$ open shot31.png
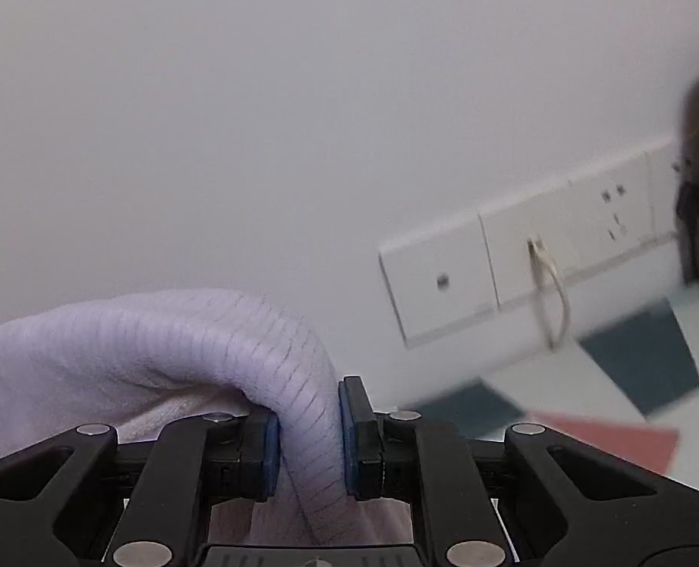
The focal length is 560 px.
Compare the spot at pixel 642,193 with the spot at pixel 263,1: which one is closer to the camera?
the spot at pixel 263,1
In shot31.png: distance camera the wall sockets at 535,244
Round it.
approximately 18 inches
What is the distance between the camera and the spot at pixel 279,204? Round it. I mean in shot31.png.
approximately 17 inches
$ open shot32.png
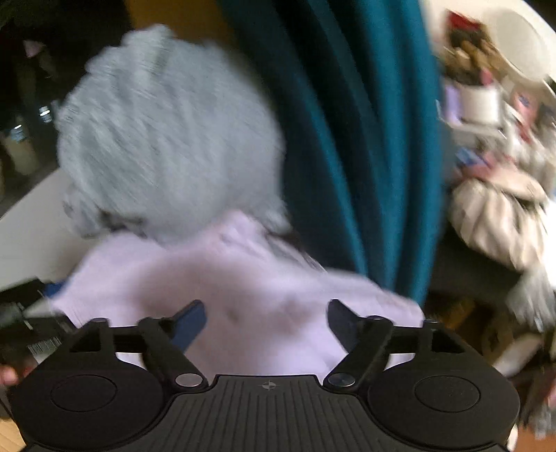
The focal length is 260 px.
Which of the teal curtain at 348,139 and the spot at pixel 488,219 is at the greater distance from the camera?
the spot at pixel 488,219
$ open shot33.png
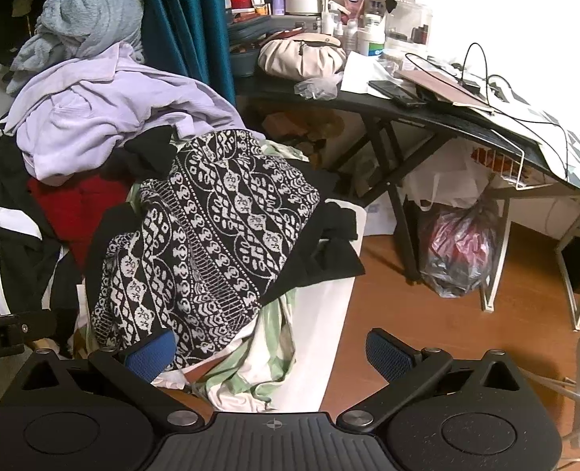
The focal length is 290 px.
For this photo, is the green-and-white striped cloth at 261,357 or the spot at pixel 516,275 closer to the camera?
the green-and-white striped cloth at 261,357
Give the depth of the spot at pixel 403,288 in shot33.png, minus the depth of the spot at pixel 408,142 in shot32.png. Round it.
38 inches
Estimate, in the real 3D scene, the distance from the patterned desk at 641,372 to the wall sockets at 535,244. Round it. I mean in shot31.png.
approximately 6 inches
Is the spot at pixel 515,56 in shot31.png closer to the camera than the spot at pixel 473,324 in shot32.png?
yes
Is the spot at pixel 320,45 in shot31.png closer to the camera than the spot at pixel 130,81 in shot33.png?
yes
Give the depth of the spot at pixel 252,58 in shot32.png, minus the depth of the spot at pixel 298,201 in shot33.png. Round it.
-11 inches
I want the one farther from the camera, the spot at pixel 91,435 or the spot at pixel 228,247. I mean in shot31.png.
the spot at pixel 228,247
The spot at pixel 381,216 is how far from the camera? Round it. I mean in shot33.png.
approximately 49 inches
